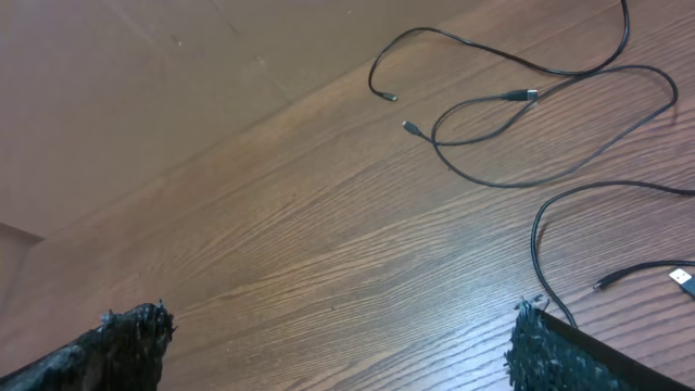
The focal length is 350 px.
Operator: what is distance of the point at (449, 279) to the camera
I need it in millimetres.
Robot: 440
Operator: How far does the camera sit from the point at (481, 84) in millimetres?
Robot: 566
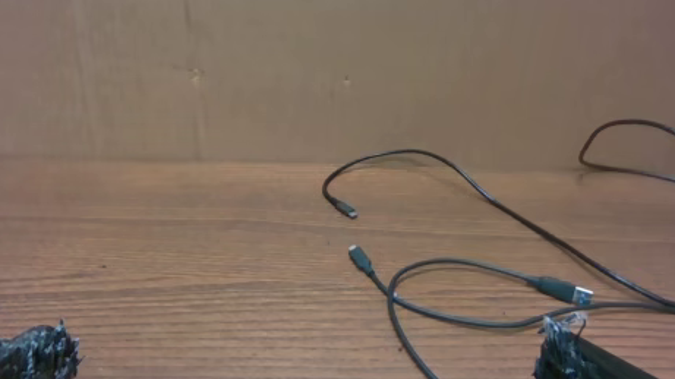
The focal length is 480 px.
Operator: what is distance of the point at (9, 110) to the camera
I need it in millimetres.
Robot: 609
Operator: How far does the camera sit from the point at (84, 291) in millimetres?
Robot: 386
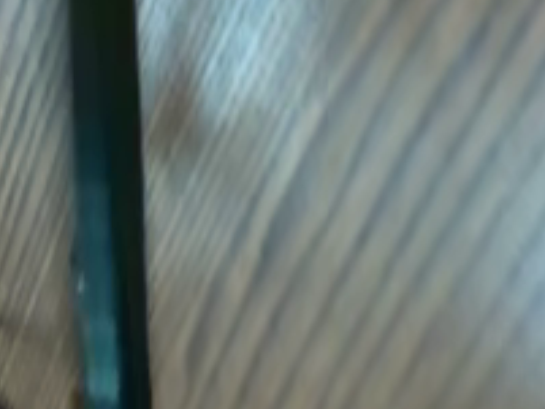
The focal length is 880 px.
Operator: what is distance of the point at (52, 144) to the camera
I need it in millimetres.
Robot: 252
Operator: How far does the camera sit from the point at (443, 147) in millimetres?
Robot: 244
